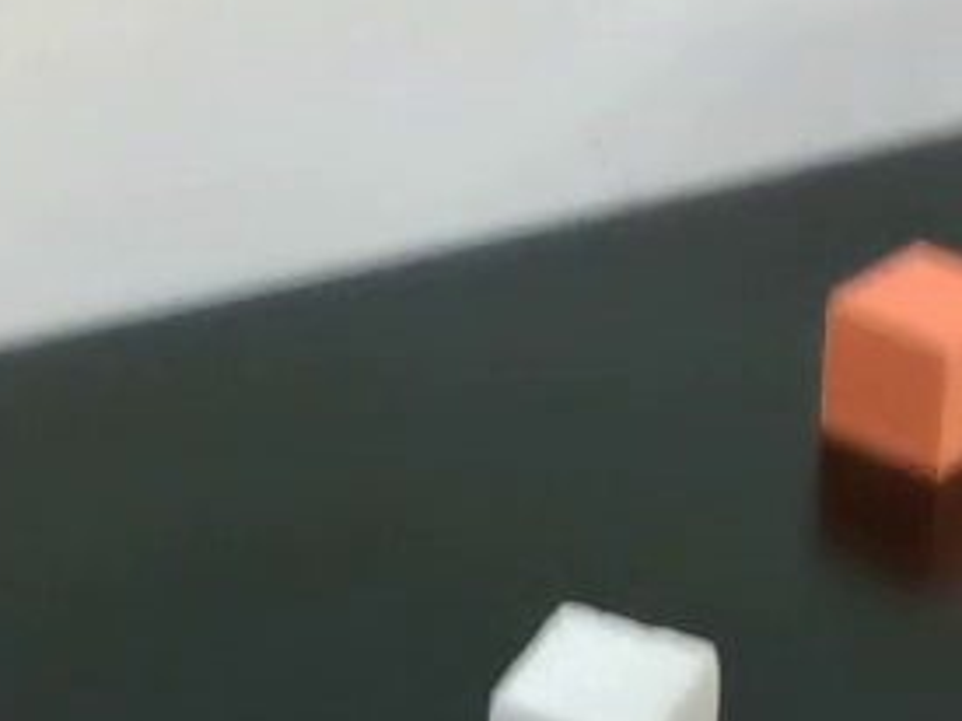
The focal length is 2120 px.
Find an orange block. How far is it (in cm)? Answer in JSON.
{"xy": [932, 337], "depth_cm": 50.0}
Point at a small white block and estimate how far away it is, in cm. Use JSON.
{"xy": [606, 708], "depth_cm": 40.3}
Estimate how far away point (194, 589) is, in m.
0.487
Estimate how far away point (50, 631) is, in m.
0.475
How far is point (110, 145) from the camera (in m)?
0.576
